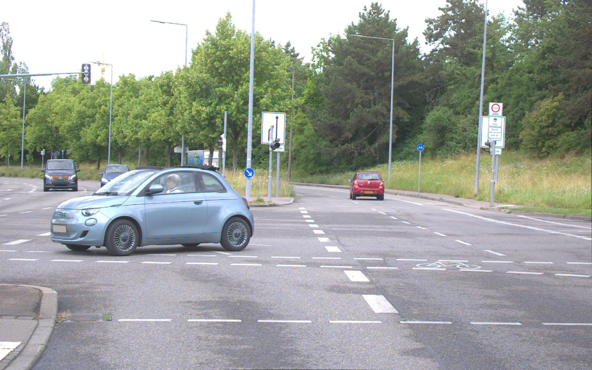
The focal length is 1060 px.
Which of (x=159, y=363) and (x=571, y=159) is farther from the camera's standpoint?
(x=571, y=159)

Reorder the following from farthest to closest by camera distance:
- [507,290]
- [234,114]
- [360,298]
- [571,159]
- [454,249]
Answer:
1. [571,159]
2. [234,114]
3. [454,249]
4. [507,290]
5. [360,298]

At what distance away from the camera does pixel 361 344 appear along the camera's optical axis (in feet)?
29.9

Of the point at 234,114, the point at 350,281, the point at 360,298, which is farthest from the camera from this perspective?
the point at 234,114

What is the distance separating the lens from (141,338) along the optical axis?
9.42 m

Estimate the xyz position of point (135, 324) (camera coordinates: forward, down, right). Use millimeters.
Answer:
(10103, 1364, -1517)

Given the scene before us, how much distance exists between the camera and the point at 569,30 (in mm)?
72147

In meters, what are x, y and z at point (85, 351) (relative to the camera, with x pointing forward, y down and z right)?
(8.61, 1.38, -1.70)

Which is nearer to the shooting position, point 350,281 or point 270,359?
point 270,359

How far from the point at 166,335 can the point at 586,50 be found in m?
64.7

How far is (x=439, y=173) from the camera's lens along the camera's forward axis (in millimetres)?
76997

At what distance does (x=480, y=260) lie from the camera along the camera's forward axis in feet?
59.1

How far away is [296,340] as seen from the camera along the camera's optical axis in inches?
367

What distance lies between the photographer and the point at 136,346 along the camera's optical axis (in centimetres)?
889

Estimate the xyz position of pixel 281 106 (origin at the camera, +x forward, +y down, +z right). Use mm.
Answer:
(61684, -4337, -748)

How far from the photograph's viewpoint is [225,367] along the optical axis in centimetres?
812

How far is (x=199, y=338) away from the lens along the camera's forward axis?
931 centimetres

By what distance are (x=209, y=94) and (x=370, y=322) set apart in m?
51.8

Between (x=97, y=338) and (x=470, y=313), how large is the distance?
13.1 feet

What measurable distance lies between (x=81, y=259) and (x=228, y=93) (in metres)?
45.3

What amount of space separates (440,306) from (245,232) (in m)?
7.82

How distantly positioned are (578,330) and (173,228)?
932cm
